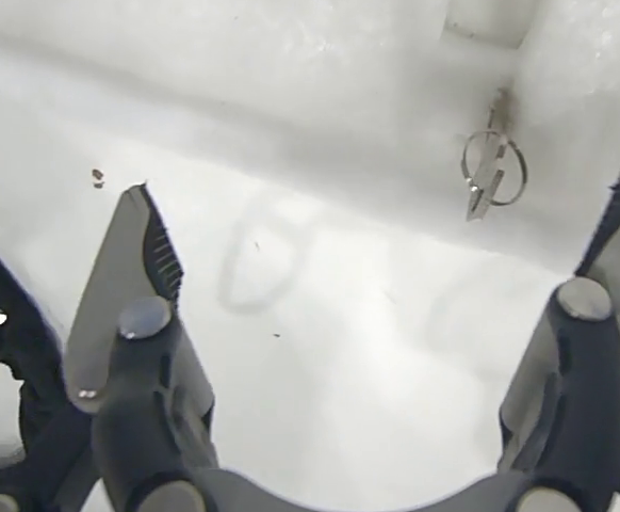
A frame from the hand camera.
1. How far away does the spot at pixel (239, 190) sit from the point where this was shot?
0.217 metres
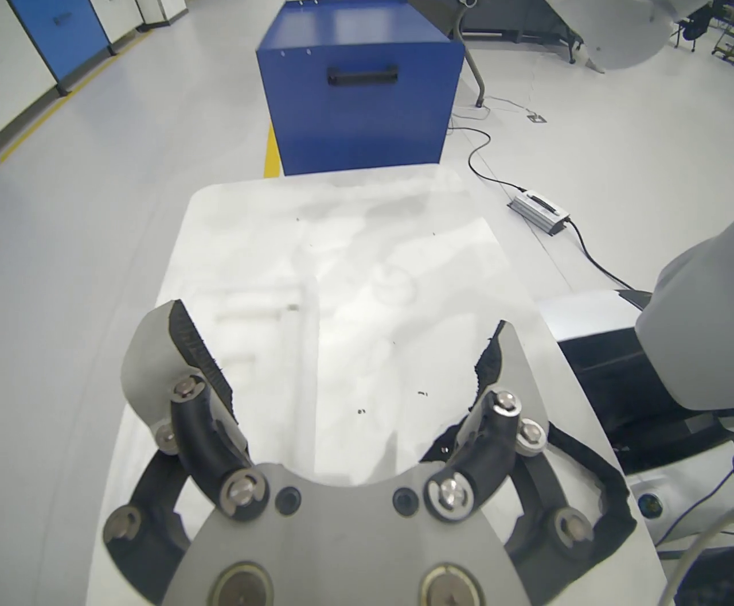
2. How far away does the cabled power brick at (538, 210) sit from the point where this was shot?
1.349 metres
